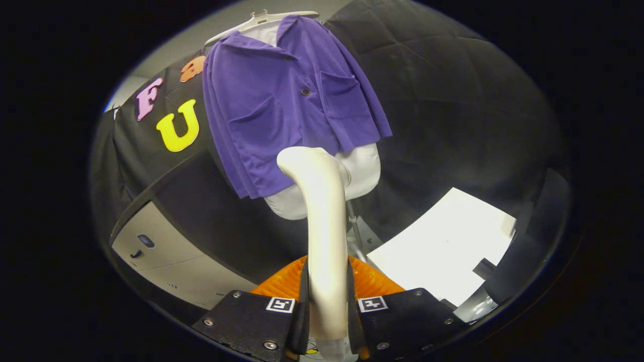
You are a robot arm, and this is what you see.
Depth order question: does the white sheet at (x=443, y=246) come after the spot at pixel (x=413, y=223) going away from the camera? no
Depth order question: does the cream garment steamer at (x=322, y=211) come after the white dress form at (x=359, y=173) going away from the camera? no
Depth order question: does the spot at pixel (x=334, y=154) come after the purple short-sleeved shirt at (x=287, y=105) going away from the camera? yes
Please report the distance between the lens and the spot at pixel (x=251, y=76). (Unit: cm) 26.5cm
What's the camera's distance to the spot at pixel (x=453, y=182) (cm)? 61.6cm
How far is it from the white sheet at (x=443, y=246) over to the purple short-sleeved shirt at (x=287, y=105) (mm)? 620mm
